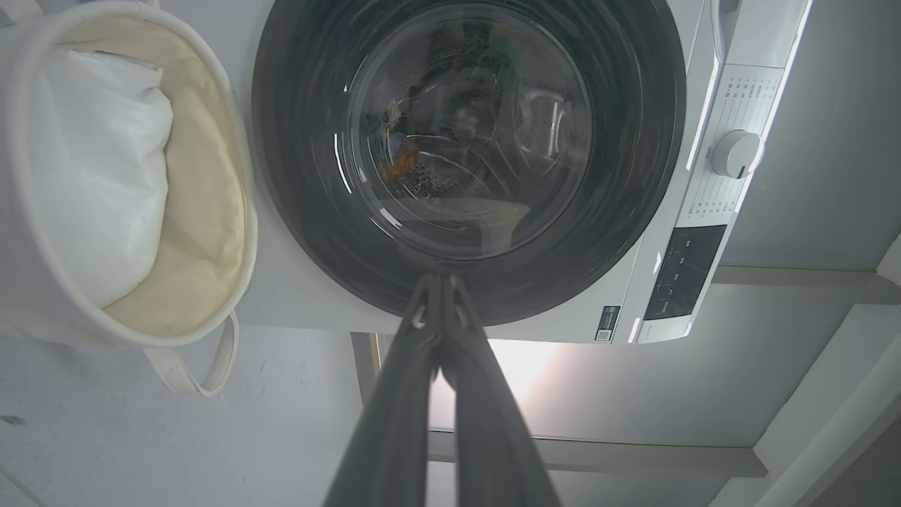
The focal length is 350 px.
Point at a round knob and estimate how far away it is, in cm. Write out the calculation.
Position in the image: (735, 153)
Edges: (728, 176), (740, 131)
Apparent size = √((740 − 728)² + (176 − 131)²) = 47 px
Physical size ≈ 4.8 cm
Depth = focal length × physical size ÷ apparent size = 350 × 4.8 ÷ 47 = 35.7 cm
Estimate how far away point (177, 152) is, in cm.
42.2
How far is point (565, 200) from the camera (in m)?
0.446
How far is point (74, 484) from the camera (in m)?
0.413
